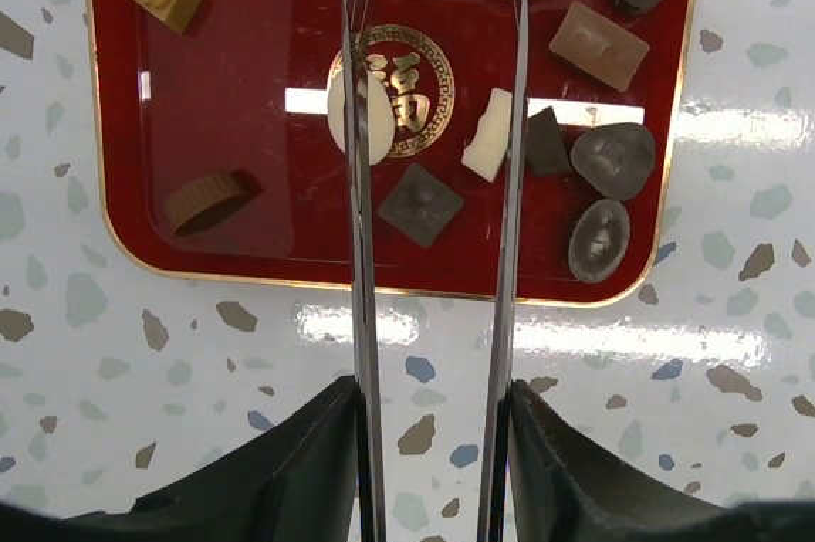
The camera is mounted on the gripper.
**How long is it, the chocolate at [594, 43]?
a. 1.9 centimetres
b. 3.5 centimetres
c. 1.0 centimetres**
b. 3.5 centimetres

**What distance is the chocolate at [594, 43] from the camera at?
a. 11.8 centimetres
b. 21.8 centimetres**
b. 21.8 centimetres

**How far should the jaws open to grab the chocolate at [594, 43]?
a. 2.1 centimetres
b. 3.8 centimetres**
a. 2.1 centimetres

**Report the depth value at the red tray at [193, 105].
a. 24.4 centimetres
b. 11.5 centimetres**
a. 24.4 centimetres

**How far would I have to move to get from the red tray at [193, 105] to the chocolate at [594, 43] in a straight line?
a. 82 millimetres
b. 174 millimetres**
b. 174 millimetres

